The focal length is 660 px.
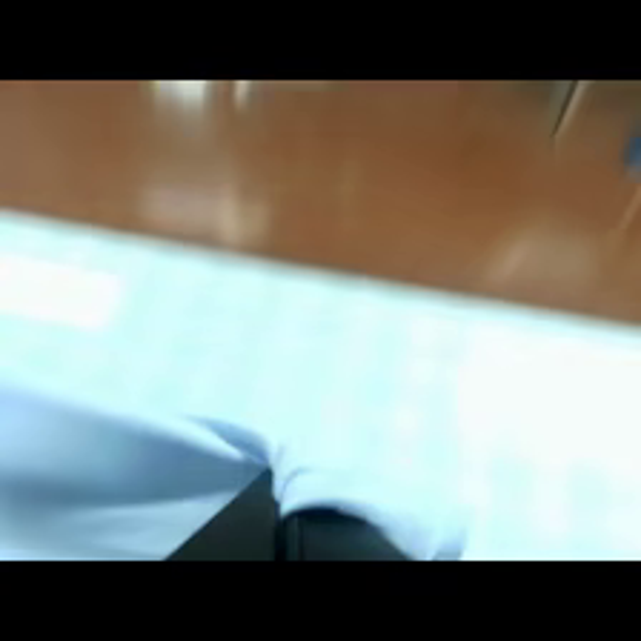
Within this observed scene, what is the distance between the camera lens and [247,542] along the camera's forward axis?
0.138 meters

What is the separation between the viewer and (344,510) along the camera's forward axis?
0.518 feet

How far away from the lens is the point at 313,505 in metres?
0.160

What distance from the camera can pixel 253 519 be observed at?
15.1 centimetres

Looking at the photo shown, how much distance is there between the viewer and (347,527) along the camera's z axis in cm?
14.7
